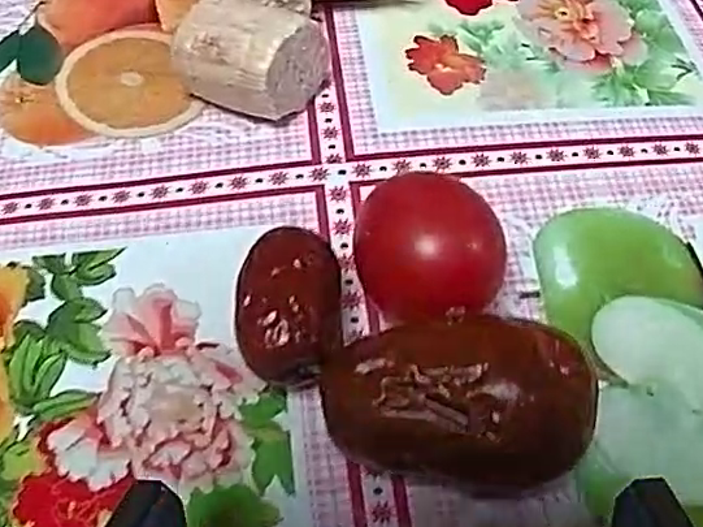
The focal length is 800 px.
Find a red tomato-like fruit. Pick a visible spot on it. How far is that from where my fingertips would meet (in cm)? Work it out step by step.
Where the fingertips would meet: at (396, 496), depth ~ 13.1 cm
Red tomato-like fruit: at (425, 246), depth ~ 14.9 cm
Forward = object depth - fingertip depth = 14.9 - 13.1 = 1.8 cm
Right of the fingertips ~ 0.5 cm
Down from the fingertips ~ -4.2 cm
Total distance = sqrt(forward**2 + right**2 + down**2) = sqrt(1.8**2 + 0.5**2 + (-4.2)**2) = 4.6 cm
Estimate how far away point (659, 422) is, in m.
0.155
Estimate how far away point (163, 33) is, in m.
0.216
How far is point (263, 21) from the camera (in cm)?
17.7
